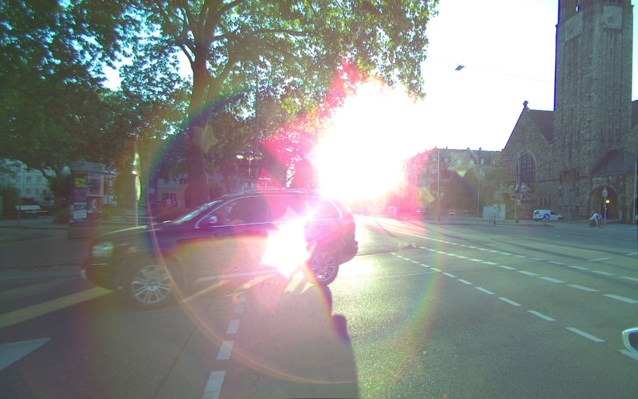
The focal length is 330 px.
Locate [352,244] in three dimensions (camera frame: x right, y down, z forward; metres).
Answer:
(0.64, 0.85, 6.83)

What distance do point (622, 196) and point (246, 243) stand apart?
58.3 metres

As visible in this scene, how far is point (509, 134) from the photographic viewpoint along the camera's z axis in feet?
221

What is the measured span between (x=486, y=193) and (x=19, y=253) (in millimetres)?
80513

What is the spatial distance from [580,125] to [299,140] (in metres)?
44.5

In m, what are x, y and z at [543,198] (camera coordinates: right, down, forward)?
(39.62, -0.55, 58.28)

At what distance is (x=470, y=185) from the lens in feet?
241

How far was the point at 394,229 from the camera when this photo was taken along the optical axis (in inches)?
857

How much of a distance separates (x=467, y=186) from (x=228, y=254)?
3045 inches

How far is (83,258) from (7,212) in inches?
755

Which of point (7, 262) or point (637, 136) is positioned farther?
point (637, 136)

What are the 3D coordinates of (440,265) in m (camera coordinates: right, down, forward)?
(3.05, 1.56, 8.36)

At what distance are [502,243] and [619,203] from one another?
45.7 meters

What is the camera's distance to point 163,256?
484 cm

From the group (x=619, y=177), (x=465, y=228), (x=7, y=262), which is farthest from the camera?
(x=619, y=177)

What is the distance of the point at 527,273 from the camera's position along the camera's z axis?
7.51 m

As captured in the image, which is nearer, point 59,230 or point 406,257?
point 406,257

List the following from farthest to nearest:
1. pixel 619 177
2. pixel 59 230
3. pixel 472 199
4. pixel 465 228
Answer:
1. pixel 472 199
2. pixel 619 177
3. pixel 465 228
4. pixel 59 230

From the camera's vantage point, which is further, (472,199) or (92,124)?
(472,199)

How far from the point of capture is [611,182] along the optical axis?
46.2 meters

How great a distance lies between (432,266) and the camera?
8313 millimetres

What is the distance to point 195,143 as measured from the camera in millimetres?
13336

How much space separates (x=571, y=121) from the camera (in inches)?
2088
